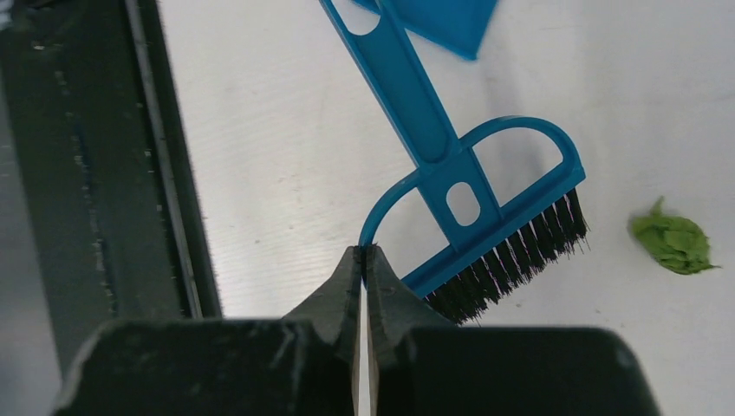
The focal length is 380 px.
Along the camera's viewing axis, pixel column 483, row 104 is 24.2 centimeters out.
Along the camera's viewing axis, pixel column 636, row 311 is 22.5 centimeters out.
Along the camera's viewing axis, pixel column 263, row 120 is 27.3 centimeters out.
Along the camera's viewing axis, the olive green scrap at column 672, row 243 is 19.9 centimeters out.
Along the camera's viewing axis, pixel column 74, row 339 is 31.4 centimeters out.
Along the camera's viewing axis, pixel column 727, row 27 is 21.2 centimeters out.
